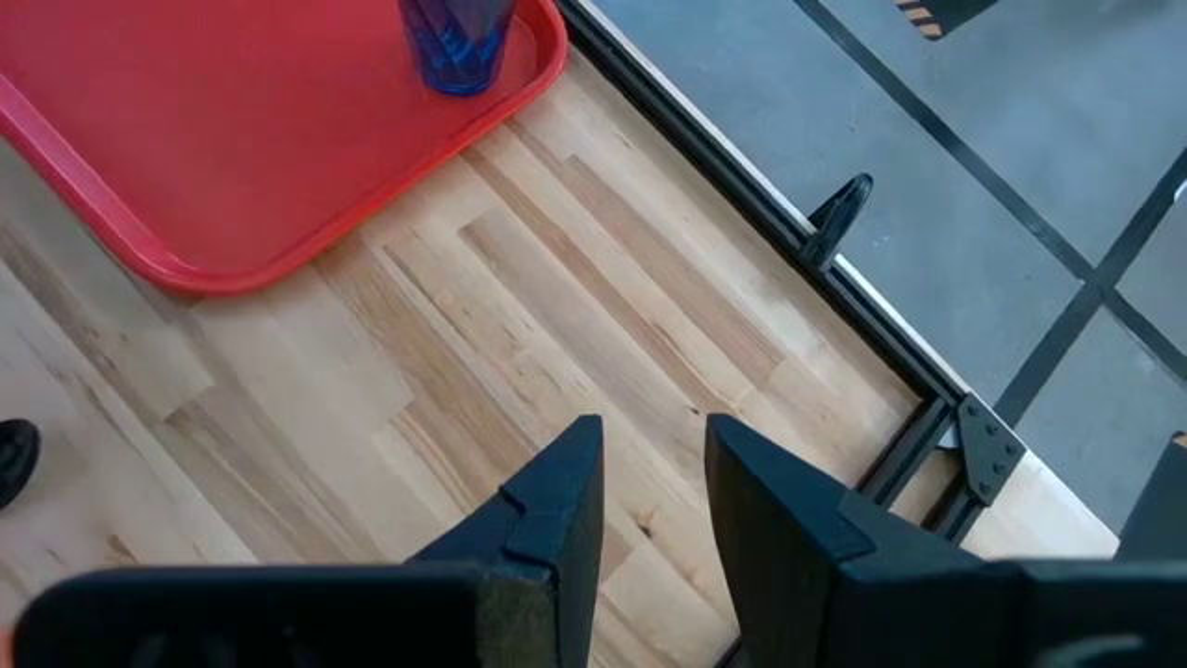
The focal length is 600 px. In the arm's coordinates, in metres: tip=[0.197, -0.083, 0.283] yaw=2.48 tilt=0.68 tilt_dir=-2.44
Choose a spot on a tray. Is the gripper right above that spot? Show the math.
Tray: at (225, 121)
Going straight down, the gripper lands at: (544, 502)
Error right in the image: about -0.234 m
Error up in the image: about 0.253 m
Image right, in the arm's axes = (cos(yaw), sin(yaw)) = (cos(2.48), sin(2.48)) = (-0.789, 0.614)
Image up, in the arm's axes = (-sin(yaw), cos(yaw)) = (-0.614, -0.789)
Move = error right * image right + error up * image up = -0.234 * (-0.789, 0.614) + 0.253 * (-0.614, -0.789) = (0.029, -0.343) m
Goal = tip + move = (0.197, -0.083) + (0.029, -0.343) = (0.226, -0.426) m
Length of the move = sqrt(0.029^2 + (-0.343)^2) = 0.344 m
Lined up (within 0.02 m)? 0.344 >= 0.02, so no
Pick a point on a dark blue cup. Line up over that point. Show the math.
Dark blue cup: at (455, 28)
Going straight down, the gripper lands at: (544, 502)
Error right in the image: about -0.074 m
Error up in the image: about 0.291 m
Image right, in the arm's axes = (cos(yaw), sin(yaw)) = (cos(2.48), sin(2.48)) = (-0.789, 0.614)
Image up, in the arm's axes = (-sin(yaw), cos(yaw)) = (-0.614, -0.789)
Move = error right * image right + error up * image up = -0.074 * (-0.789, 0.614) + 0.291 * (-0.614, -0.789) = (-0.120, -0.275) m
Goal = tip + move = (0.197, -0.083) + (-0.120, -0.275) = (0.077, -0.358) m
Length of the move = sqrt((-0.120)^2 + (-0.275)^2) = 0.300 m
Lined up already (within 0.02 m)? 0.300 >= 0.02, so no
